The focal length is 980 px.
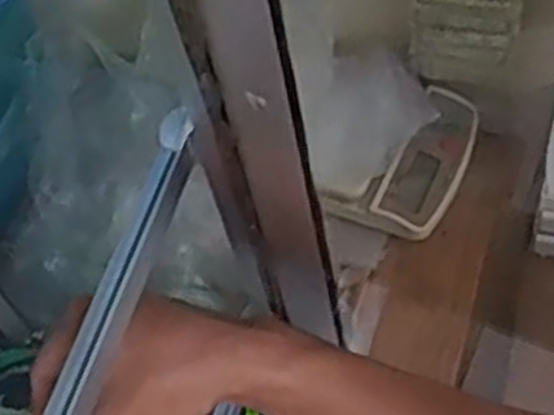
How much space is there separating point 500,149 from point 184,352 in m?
0.558

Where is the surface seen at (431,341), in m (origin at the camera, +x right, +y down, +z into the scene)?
(0.137, 0.119, 0.871)

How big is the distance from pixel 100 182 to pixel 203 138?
1.360 ft

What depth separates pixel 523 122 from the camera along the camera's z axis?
3.148 feet

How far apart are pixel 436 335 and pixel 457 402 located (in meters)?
0.395

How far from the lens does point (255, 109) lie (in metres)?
0.394

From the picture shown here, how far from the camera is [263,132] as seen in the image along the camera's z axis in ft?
1.336

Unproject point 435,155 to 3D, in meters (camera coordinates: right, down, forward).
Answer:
(0.150, -0.049, 0.939)

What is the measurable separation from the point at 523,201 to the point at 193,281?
1.120ft

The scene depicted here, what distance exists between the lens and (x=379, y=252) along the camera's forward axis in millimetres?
912

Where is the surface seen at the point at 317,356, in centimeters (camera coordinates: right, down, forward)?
(2.0, 7.4, 48.6)

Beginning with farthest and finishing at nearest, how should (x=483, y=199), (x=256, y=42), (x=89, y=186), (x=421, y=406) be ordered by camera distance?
(x=483, y=199), (x=89, y=186), (x=421, y=406), (x=256, y=42)

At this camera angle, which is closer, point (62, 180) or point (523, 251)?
point (62, 180)

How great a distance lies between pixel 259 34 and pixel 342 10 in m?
0.557

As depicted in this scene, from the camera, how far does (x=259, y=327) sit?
0.493m

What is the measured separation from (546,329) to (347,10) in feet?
1.139

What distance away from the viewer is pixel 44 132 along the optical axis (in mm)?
854

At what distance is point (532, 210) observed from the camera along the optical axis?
95.9cm

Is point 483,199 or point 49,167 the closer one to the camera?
point 49,167

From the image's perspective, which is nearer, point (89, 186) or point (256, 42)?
point (256, 42)

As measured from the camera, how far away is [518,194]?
37.98 inches

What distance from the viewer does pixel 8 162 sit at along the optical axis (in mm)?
862

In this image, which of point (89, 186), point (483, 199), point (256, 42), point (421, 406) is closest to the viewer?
point (256, 42)
